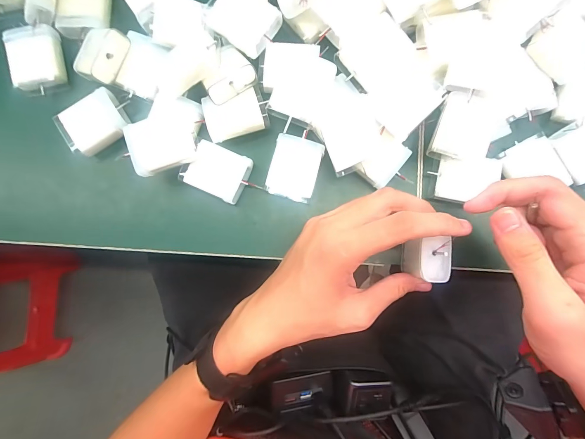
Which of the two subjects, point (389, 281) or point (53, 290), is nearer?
point (389, 281)

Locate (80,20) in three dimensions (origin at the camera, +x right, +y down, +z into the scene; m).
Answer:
(-0.186, -0.174, 0.282)

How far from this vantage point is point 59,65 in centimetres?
28.3

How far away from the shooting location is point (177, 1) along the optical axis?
26.6 cm

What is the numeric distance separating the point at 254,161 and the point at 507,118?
218 mm

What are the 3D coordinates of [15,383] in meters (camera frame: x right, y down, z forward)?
(-0.809, 0.478, 0.930)

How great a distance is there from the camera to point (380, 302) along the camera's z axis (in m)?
0.231

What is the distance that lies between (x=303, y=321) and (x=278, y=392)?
174 millimetres

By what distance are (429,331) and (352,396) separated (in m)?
0.145

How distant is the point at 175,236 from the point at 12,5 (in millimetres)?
257

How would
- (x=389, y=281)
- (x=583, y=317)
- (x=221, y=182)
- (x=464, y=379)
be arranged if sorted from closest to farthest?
(x=583, y=317)
(x=389, y=281)
(x=221, y=182)
(x=464, y=379)

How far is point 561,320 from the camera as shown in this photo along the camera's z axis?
16.1 centimetres

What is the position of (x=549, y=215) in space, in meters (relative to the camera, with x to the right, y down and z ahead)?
(0.150, -0.002, 0.178)

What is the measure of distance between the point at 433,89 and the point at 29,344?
45.70 inches

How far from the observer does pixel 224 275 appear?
0.407 metres

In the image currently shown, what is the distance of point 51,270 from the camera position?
37.87 inches

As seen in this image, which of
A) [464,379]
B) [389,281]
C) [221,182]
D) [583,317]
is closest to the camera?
[583,317]

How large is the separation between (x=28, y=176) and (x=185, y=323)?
0.234 meters

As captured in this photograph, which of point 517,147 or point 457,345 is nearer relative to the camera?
point 517,147

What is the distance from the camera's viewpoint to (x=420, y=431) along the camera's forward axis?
0.336 metres

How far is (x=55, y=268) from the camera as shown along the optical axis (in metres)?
0.974

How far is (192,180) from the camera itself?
267 millimetres
